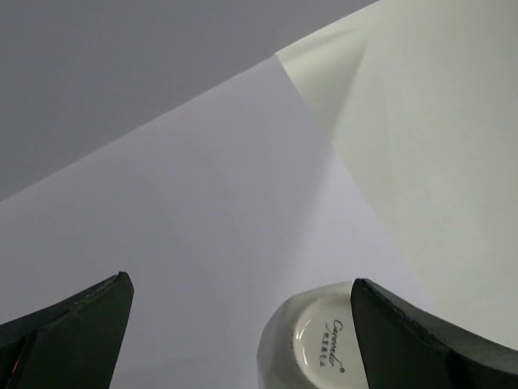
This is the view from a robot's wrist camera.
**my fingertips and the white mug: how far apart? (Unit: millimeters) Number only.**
49

